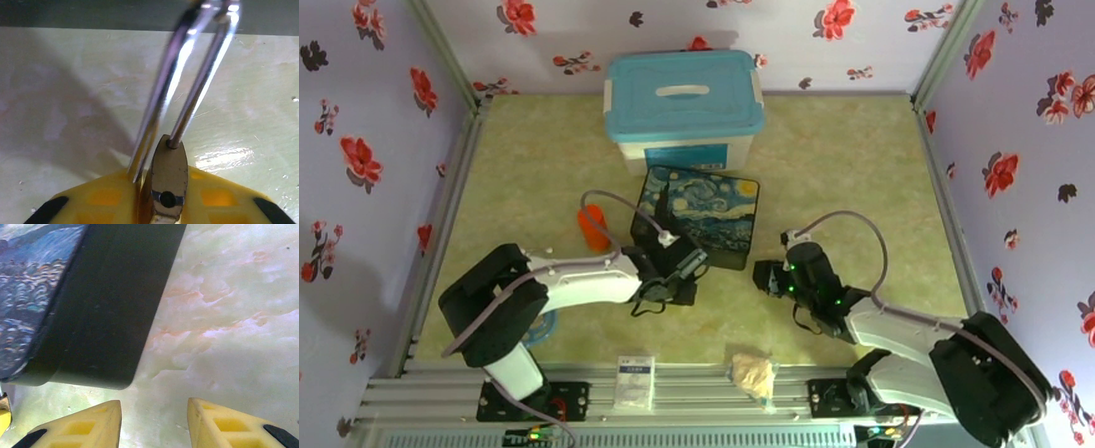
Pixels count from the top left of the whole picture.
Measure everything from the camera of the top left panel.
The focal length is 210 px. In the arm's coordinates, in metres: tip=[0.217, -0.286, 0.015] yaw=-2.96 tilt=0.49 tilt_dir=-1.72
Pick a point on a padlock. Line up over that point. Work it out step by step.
Padlock: at (167, 177)
Spot straight below the gripper: (159, 163)
Offset right in the picture ≈ -0.001 m
Offset up in the picture ≈ 0.005 m (as if seen from straight overhead; perspective puts the point's pixel below the landing spot)
Picture right, in the arm's axes = (cos(yaw), sin(yaw)) = (cos(-2.96), sin(-2.96)) = (-0.984, -0.181)
Picture up, in the arm's axes = (-sin(yaw), cos(yaw)) = (0.181, -0.984)
Move = offset right × picture right + offset up × picture up = -0.001 × (-0.984, -0.181) + 0.005 × (0.181, -0.984) = (0.002, -0.005) m
New position = tip + move = (0.217, -0.286) + (0.002, -0.005) = (0.219, -0.291) m
Distance to move = √(0.002² + (-0.005)²) = 0.005 m
Lined up before moving (within 0.02 m)? 0.005 < 0.02, so yes
